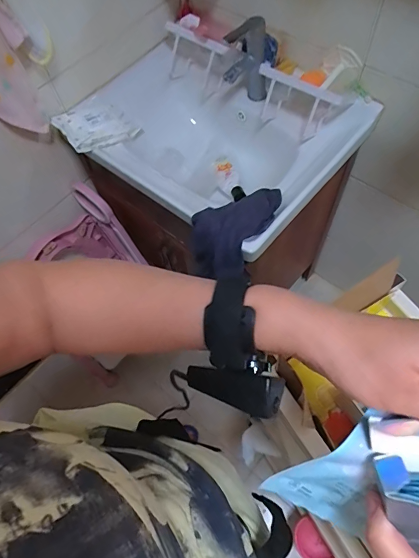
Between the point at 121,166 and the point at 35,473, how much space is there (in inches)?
32.94

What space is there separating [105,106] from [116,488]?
35.18 inches

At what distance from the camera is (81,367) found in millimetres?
1239

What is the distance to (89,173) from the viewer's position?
101.7 cm

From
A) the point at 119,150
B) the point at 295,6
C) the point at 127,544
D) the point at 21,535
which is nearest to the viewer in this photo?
the point at 21,535

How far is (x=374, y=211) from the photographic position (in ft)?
3.61

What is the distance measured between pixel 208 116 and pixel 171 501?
89.9 centimetres

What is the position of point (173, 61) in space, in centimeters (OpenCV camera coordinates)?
(-8.8, -54.0, 95.6)

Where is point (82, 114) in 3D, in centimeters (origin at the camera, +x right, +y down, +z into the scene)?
(-28.6, -37.2, 87.0)

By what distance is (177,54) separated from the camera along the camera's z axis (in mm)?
948

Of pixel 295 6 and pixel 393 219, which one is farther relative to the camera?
pixel 295 6

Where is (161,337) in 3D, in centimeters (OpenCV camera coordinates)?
(-3.5, 4.3, 28.3)

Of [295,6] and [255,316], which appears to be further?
[295,6]

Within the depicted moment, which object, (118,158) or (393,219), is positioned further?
(393,219)

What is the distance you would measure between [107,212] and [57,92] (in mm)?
312

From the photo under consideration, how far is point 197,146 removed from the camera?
3.167 ft

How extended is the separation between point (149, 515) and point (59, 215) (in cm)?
97.8

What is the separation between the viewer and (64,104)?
0.91 m

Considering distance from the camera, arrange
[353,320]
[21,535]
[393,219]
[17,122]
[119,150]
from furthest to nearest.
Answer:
[393,219]
[119,150]
[17,122]
[353,320]
[21,535]

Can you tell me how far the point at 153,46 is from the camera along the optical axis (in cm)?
97.9

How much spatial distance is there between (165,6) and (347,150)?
0.57 meters

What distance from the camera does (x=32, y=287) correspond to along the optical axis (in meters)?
0.28

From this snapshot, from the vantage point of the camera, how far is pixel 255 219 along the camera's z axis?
29.66 inches
